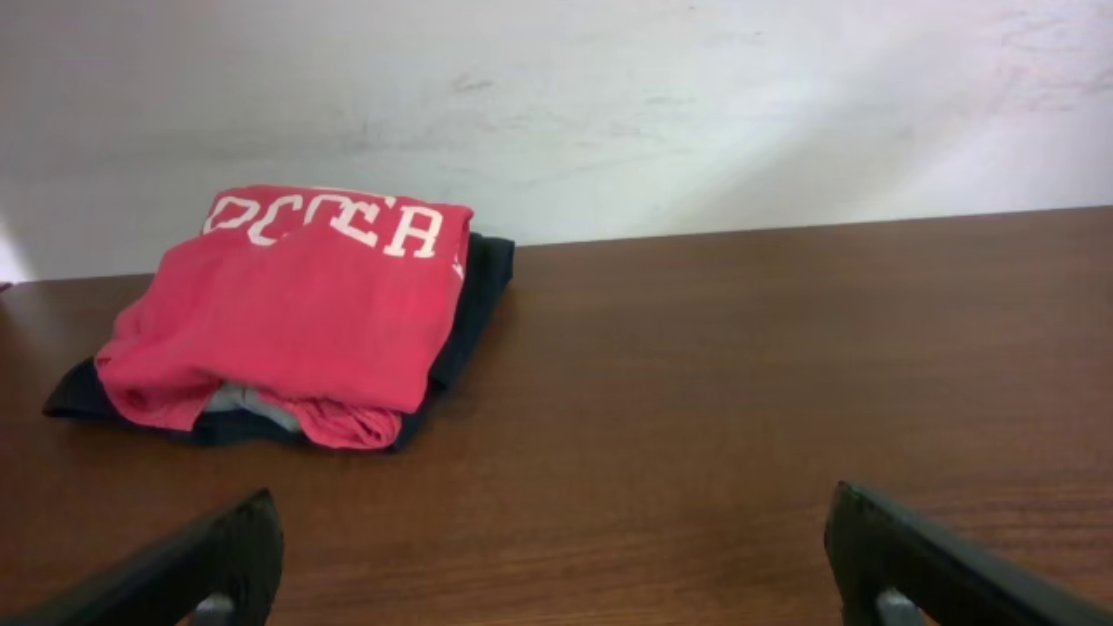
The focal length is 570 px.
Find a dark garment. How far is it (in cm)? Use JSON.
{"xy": [79, 400], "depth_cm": 38.7}
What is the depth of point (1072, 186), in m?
0.635
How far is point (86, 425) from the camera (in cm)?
39.5
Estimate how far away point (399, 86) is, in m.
0.538
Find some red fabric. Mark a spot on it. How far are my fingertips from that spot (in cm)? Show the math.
Where the fingertips would meet: at (551, 514), depth ≈ 9.5 cm
Red fabric: at (296, 305), depth ≈ 34.5 cm
Forward = object depth − fingertip depth = 34.5 − 9.5 = 25.0 cm
Right of the fingertips ≈ -15.9 cm
Down from the fingertips ≈ -3.9 cm
Straight-line distance = √(forward² + right² + down²) = √(25.0² + (-15.9)² + (-3.9)²) = 29.9 cm
